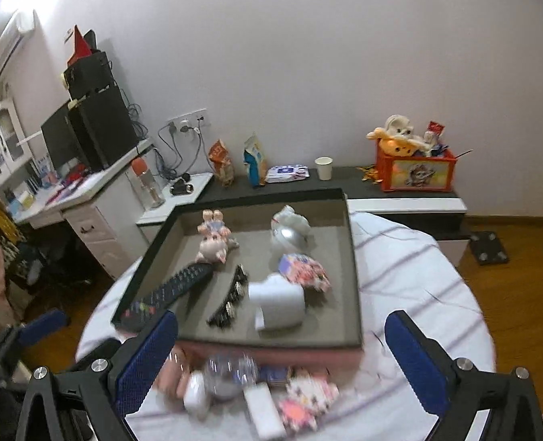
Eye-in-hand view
Operator: Give the depth of the spot at [278, 286] relative to the camera.
Options: 241 millimeters | 113 millimeters | 515 millimeters
Robot: 241 millimeters
Operator: nearer the camera? the spot at [151, 417] or the spot at [313, 232]
Options: the spot at [313, 232] | the spot at [151, 417]
Robot: the spot at [151, 417]
Operator: What's the depth to the spot at [79, 308]?
Options: 2148 millimeters | 474 millimeters | 785 millimeters | 1298 millimeters
Robot: 1298 millimeters
Operator: distance camera the spot at [115, 327]
Options: 613 millimeters | 986 millimeters | 237 millimeters | 381 millimeters
Robot: 237 millimeters
Operator: Farther one, the spot at [301, 241] or the spot at [83, 261]?
Options: the spot at [83, 261] | the spot at [301, 241]
Robot: the spot at [83, 261]
Operator: I'm wondering how far the spot at [115, 327] is from the spot at [83, 261].
Options: 1787 millimeters | 2654 millimeters
Robot: 1787 millimeters
Operator: Estimate the distance that separates the spot at [79, 308] and the spot at [278, 286].
Options: 1830 millimeters | 3124 millimeters
Robot: 1830 millimeters
